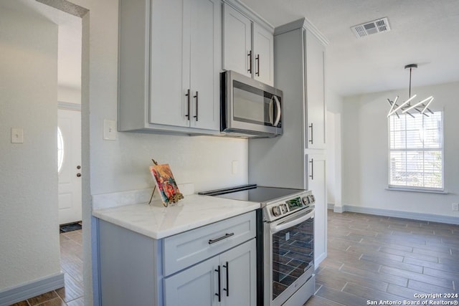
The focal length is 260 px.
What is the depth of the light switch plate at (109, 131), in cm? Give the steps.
Edges: (110, 119), (109, 140)
Actual size ≈ 12.8 cm
Size in the image = √((110 − 109)² + (140 − 119)²) = 21 px
Depth = focal length × actual size ÷ size in the image = 260 × 12.8 ÷ 21 = 158.5 cm
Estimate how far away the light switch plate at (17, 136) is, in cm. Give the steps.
Edges: (16, 128), (16, 143)
Actual size ≈ 13.4 cm
Size in the image = 143 − 128 = 15 px
Depth = focal length × actual size ÷ size in the image = 260 × 13.4 ÷ 15 = 232.3 cm
